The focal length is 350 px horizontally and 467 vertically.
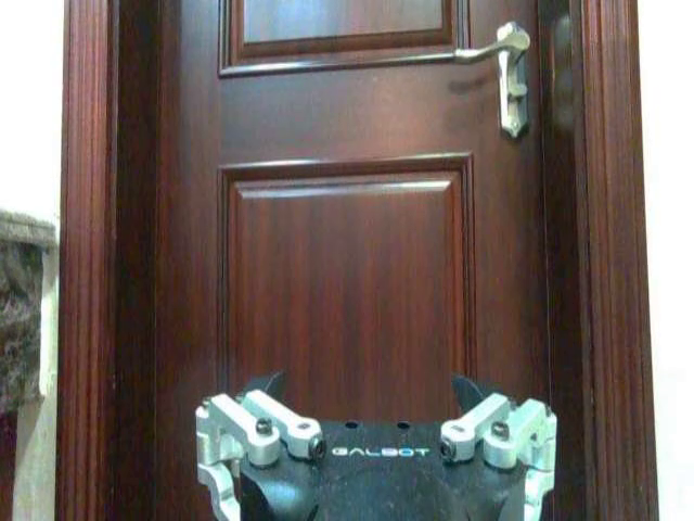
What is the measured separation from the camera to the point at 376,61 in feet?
2.01

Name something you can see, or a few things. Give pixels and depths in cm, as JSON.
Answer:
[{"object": "dark wooden door", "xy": [347, 271], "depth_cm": 60.2}]

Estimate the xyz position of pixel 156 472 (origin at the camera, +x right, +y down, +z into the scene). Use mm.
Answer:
(-343, 274, 605)

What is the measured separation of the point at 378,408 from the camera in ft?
1.93

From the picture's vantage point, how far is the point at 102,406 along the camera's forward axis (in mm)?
514

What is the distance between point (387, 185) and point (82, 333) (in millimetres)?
499

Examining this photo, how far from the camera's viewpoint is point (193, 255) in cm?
62.1

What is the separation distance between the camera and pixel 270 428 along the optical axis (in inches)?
5.38

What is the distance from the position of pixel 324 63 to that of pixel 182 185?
300 mm

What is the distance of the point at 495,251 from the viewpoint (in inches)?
22.91

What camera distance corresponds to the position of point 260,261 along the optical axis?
0.61 m

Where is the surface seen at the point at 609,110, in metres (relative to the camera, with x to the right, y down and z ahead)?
(0.339, -0.151, 0.467)

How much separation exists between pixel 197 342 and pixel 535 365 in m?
0.57

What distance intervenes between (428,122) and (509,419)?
516 mm

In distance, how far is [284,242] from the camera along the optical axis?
61.3 cm

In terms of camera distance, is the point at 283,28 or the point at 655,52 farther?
the point at 283,28

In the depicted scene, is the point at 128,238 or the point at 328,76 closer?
the point at 128,238
